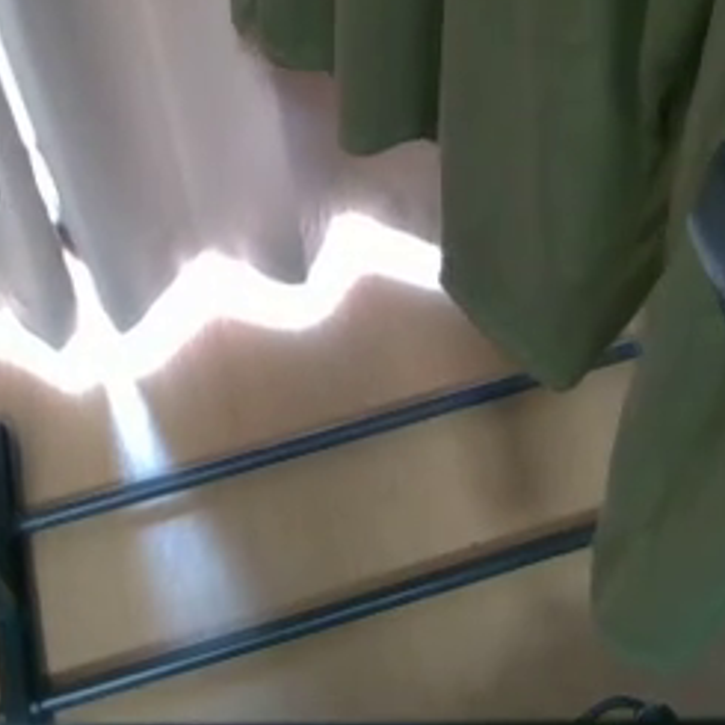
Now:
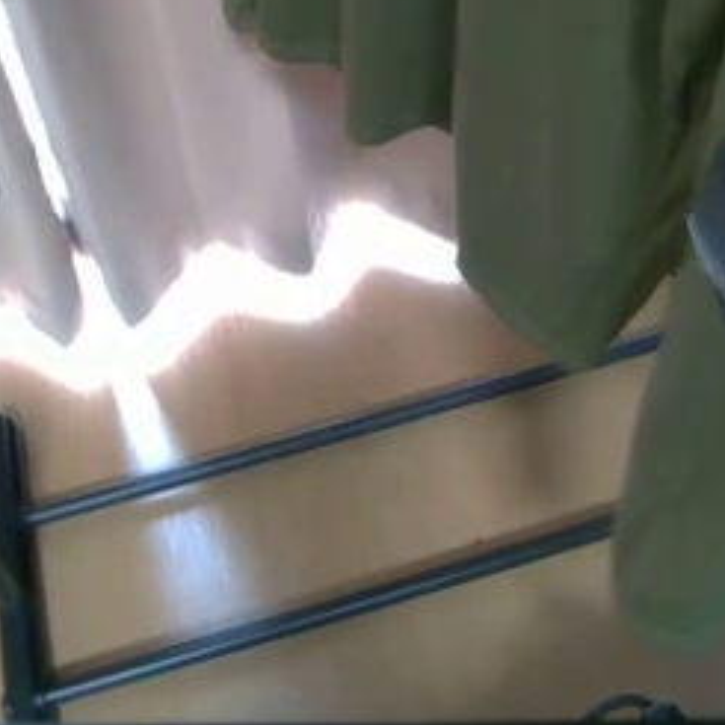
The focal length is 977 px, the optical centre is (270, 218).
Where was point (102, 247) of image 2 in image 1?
[93, 253]
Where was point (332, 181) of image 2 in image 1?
[328, 191]
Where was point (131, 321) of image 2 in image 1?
[122, 326]
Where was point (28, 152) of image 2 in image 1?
[21, 157]
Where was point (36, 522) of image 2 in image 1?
[30, 529]
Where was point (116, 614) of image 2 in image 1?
[111, 621]
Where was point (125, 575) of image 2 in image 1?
[119, 582]
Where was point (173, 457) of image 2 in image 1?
[165, 463]
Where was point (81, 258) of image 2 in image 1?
[74, 263]
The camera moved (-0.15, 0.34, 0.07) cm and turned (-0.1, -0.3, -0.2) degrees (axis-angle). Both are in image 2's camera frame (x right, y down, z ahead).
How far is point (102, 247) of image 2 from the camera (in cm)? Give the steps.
Match in image 1: (93, 253)
Lens distortion: small
Without the rotation = (93, 253) rotated by (0.1, 0.3, 0.2) degrees = (98, 251)
Disparity in x = 98 - 102 = -4 px, too small to triangulate
Depth by eye: about 90.5 cm
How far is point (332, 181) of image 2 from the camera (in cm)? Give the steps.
Match in image 1: (328, 191)
Lens distortion: small
Without the rotation = (328, 191) rotated by (0.1, 0.3, 0.2) degrees = (333, 189)
Disparity in y = 189 - 181 = 8 px, too small to triangulate
Depth by eye: about 95.2 cm
